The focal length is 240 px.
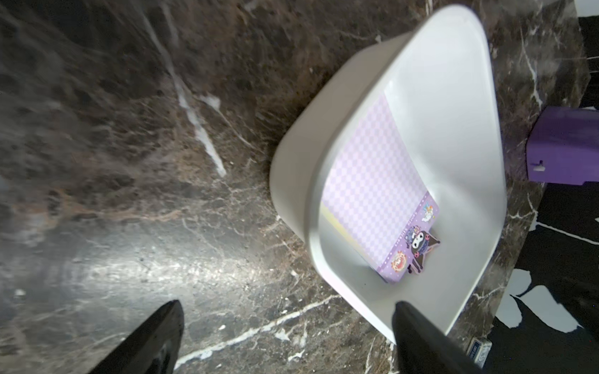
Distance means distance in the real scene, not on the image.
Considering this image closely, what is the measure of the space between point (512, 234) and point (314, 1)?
0.60 m

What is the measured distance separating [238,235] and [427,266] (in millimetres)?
219

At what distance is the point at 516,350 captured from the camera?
24.72 inches

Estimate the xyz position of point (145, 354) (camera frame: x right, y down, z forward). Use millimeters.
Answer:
(-47, 47, 71)

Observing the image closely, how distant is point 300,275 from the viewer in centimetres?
20.7

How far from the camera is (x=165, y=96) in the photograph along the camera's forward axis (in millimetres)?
116

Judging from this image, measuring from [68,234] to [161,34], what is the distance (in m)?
0.10

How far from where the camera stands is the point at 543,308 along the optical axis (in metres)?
0.61

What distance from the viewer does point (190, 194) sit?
0.447 ft

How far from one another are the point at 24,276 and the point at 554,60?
2.186 ft

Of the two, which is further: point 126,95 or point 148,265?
point 148,265

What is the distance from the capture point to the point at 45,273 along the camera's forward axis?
0.351 feet

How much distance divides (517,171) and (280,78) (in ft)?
1.61

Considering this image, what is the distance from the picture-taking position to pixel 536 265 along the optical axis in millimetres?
626

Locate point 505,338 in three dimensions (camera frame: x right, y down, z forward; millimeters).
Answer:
(502, 346, 644)

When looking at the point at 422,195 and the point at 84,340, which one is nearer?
the point at 84,340

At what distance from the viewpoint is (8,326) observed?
104 millimetres

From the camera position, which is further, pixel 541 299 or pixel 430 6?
pixel 541 299

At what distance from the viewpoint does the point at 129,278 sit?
0.424 ft

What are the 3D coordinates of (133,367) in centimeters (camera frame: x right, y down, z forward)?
(-4.7, 4.7, 6.5)

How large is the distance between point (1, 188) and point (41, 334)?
0.07 meters

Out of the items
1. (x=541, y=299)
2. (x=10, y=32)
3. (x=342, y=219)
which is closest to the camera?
(x=10, y=32)

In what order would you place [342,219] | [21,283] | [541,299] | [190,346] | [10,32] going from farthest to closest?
[541,299] → [342,219] → [190,346] → [21,283] → [10,32]
